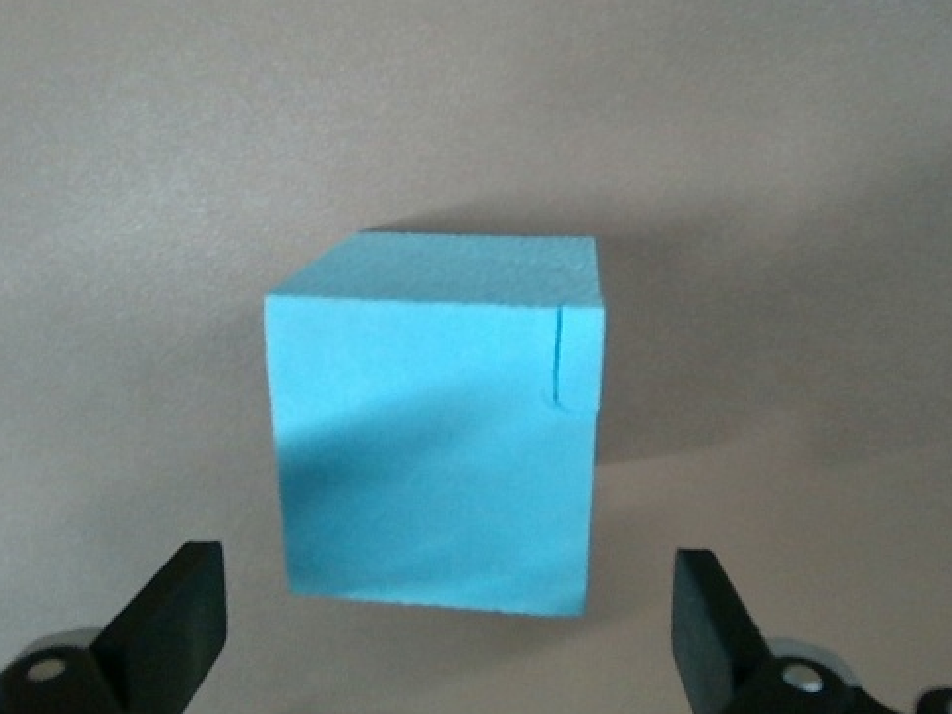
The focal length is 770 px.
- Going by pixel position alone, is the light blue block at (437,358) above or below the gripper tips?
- Above.
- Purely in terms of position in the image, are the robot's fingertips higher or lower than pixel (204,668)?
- Higher.
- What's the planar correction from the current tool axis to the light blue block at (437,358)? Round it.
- Left by 0 cm; up by 5 cm.
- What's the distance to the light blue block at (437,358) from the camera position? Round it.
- 13 cm.
